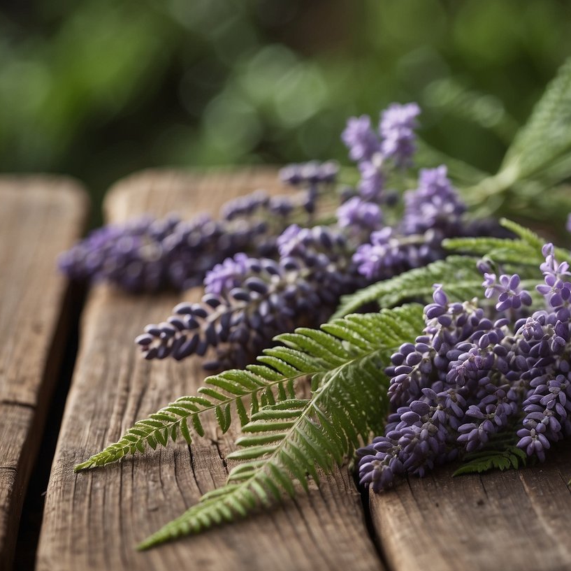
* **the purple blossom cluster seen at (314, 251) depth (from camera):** 0.511 meters.
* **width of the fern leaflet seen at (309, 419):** 0.040 meters.
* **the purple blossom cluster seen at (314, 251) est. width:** 0.046 meters.
